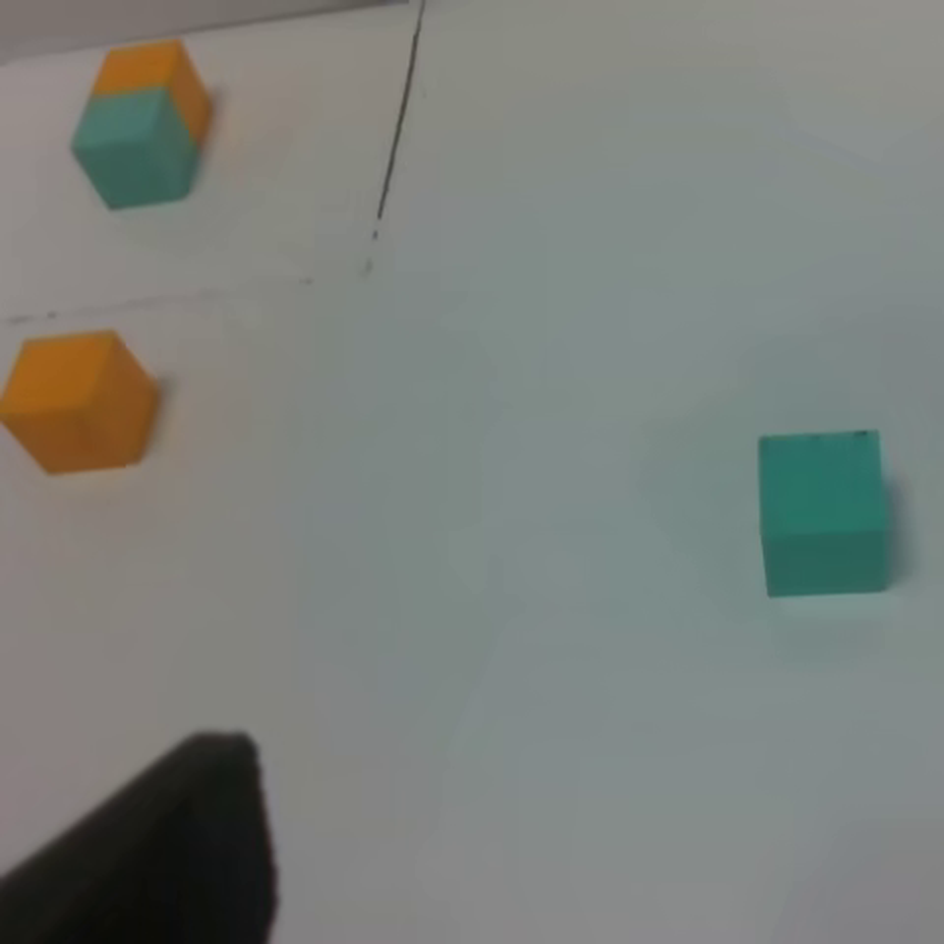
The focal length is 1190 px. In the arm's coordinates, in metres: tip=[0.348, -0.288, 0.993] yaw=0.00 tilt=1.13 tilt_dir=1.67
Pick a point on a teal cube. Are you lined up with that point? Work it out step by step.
Teal cube: pixel (821, 512)
Spot straight below the gripper: below the image
Gap right in the image ≈ 0.030 m
Gap up in the image ≈ 0.185 m
Image right, in the arm's axes = (cos(yaw), sin(yaw)) = (cos(0.00), sin(0.00)) = (1.000, 0.000)
Image up, in the arm's axes = (-sin(yaw), cos(yaw)) = (0.000, 1.000)
Move = gap right · image right + gap up · image up = 0.030 · (1.000, 0.000) + 0.185 · (0.000, 1.000) = (0.030, 0.185) m
Goal = tip + move = (0.348, -0.288) + (0.030, 0.185) = (0.378, -0.103) m
Length of the move = √(0.030² + 0.185²) = 0.187 m
Lined up (within 0.02 m)? 0.187 ≥ 0.02, so no
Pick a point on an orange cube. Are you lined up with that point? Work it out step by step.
Orange cube: pixel (77, 400)
Spot straight below the gripper: below the image
Gap right in the image ≈ -0.241 m
Gap up in the image ≈ 0.270 m
Image right, in the arm's axes = (cos(yaw), sin(yaw)) = (cos(0.00), sin(0.00)) = (1.000, 0.000)
Image up, in the arm's axes = (-sin(yaw), cos(yaw)) = (0.000, 1.000)
Move = gap right · image right + gap up · image up = -0.241 · (1.000, 0.000) + 0.270 · (0.000, 1.000) = (-0.241, 0.270) m
Goal = tip + move = (0.348, -0.288) + (-0.241, 0.270) = (0.107, -0.018) m
Length of the move = √((-0.241)² + 0.270²) = 0.362 m
Lined up (within 0.02 m)? 0.362 ≥ 0.02, so no
